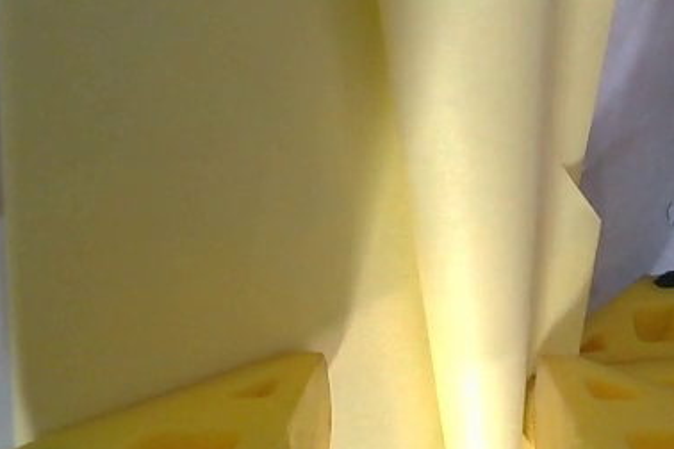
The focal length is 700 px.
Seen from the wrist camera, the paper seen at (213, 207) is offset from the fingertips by 1in left.
